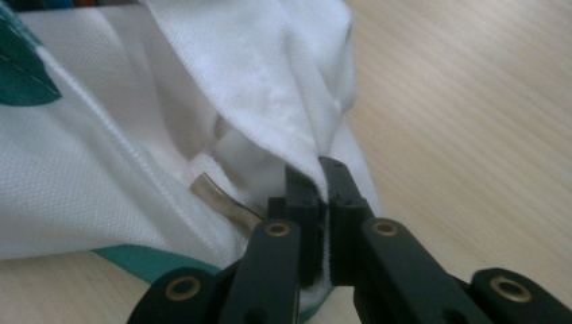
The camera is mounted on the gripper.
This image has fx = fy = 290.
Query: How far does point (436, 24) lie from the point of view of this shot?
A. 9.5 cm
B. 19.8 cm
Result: B
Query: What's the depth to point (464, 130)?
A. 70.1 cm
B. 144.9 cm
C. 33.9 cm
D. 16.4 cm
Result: D
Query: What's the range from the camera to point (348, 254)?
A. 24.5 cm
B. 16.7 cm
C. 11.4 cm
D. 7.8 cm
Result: D
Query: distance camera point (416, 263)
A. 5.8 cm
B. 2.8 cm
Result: A
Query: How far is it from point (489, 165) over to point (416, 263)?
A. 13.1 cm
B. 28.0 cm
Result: A
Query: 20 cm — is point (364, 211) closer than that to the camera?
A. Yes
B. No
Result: A
